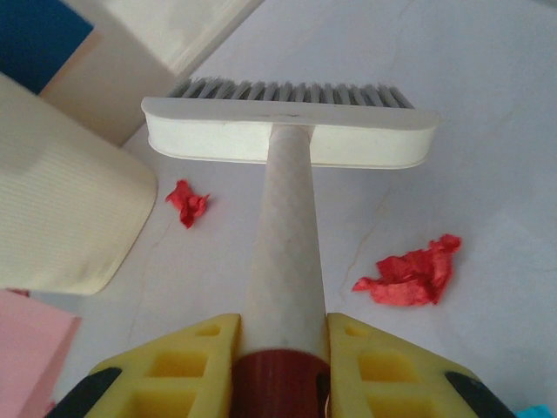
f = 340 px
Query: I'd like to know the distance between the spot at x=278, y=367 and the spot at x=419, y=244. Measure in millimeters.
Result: 218 mm
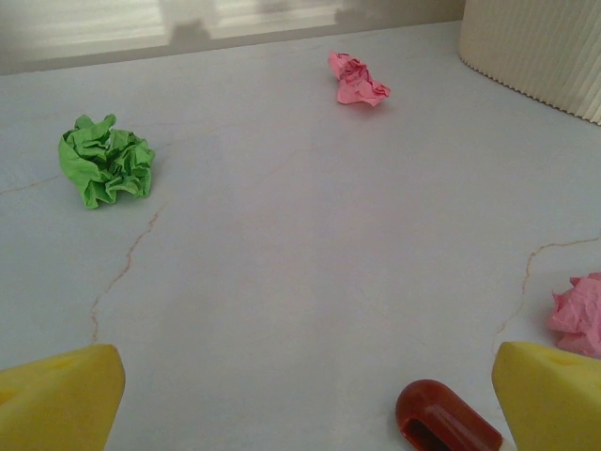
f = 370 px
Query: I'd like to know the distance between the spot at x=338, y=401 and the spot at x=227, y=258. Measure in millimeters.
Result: 90 mm
